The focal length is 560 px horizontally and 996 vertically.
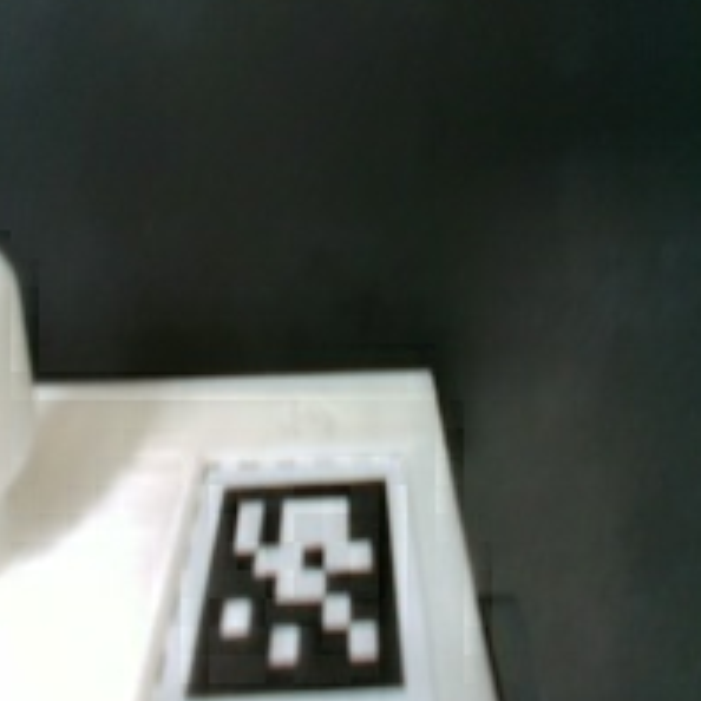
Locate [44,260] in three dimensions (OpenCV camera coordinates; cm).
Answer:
(-4.8, -0.8, 8.8)

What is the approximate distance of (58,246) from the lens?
0.288ft

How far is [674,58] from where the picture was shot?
83 millimetres

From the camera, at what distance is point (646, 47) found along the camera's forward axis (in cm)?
8.3

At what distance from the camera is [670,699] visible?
0.366ft

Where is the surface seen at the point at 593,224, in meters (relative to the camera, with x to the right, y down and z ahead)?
(0.039, -0.011, 0.089)

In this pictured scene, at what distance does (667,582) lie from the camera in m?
0.10

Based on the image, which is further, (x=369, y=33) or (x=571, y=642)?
(x=571, y=642)

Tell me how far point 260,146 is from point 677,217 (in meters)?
0.07

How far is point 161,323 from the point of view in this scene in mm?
91

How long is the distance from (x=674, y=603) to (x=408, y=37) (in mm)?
79

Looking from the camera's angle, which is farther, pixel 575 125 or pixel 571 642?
pixel 571 642

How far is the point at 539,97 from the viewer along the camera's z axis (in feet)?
0.28

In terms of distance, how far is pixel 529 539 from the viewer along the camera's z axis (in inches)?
4.03

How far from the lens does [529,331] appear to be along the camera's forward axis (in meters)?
0.09

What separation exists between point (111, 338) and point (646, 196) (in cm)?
8.6

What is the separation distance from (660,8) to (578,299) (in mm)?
27

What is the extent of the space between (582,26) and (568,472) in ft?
0.14

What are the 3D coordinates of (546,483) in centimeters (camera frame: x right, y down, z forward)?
(3.5, 1.3, 10.0)
